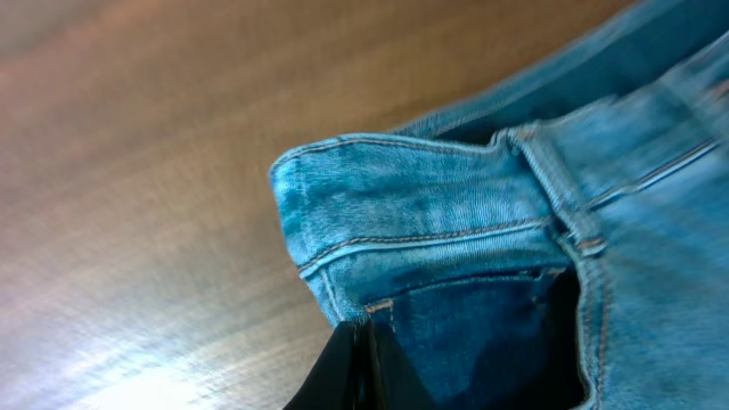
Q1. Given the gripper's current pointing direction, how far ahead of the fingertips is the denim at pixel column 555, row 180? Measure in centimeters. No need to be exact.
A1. 8cm

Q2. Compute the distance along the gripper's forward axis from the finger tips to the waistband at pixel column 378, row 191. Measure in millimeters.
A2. 87mm

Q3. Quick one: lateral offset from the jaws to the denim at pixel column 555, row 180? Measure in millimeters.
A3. 87mm to the right

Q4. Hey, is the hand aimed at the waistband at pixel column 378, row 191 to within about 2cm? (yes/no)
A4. Yes

